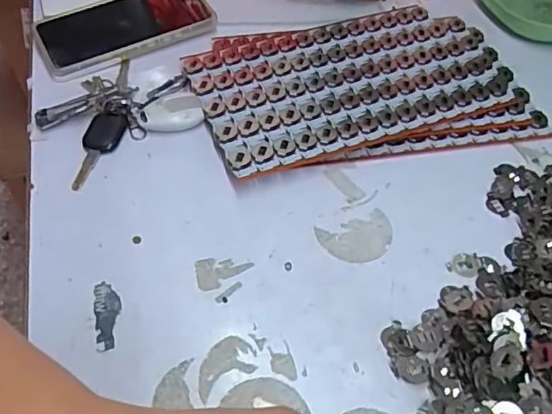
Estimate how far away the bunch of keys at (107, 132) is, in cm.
46.4
